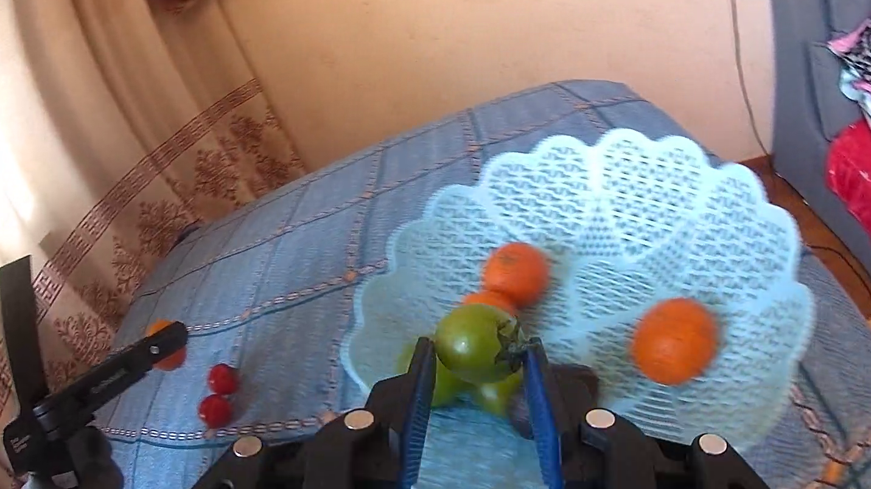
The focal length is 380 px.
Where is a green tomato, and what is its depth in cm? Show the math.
Pixel: (478, 342)
Endpoints: (473, 303), (485, 383)
Span in pixels = √((485 - 473)² + (383 - 303)²) = 81 px
Real span ≈ 2.6 cm
Depth = focal length · real span / span in pixels = 380 · 2.6 / 81 = 12.2 cm
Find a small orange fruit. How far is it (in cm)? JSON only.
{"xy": [674, 342], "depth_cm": 13.4}
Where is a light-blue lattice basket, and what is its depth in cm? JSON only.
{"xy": [633, 218], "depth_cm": 21.3}
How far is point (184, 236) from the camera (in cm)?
57.9
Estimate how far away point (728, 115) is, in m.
1.058
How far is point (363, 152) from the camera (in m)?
0.512
